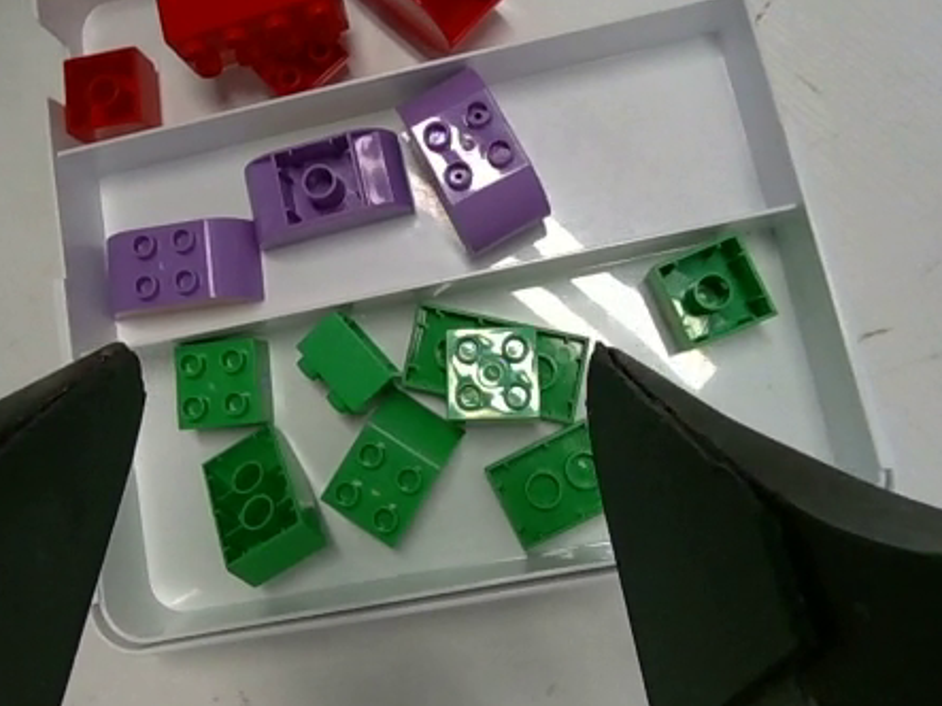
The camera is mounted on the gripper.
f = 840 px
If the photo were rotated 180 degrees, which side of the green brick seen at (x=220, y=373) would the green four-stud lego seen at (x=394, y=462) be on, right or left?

left

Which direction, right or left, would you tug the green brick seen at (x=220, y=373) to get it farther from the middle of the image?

left

